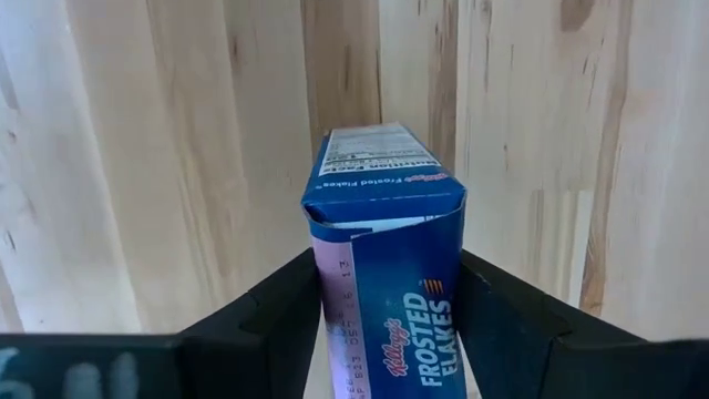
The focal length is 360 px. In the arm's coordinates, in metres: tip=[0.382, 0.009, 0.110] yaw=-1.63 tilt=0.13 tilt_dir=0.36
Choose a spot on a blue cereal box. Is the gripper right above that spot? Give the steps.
Blue cereal box: at (382, 197)
Going straight down, the gripper lands at: (390, 265)
Gap right in the picture ≈ -0.004 m
Gap up in the picture ≈ 0.027 m
Picture right, in the arm's axes = (cos(yaw), sin(yaw)) = (cos(-1.63), sin(-1.63)) = (-0.059, -0.998)
Picture up, in the arm's axes = (-sin(yaw), cos(yaw)) = (0.998, -0.059)
Move = gap right × picture right + gap up × picture up = -0.004 × (-0.059, -0.998) + 0.027 × (0.998, -0.059) = (0.027, 0.002) m
New position = tip + move = (0.382, 0.009) + (0.027, 0.002) = (0.409, 0.011) m
Length of the move = √(0.027² + 0.002²) = 0.027 m
Lined up (within 0.02 m)? 0.027 ≥ 0.02, so no
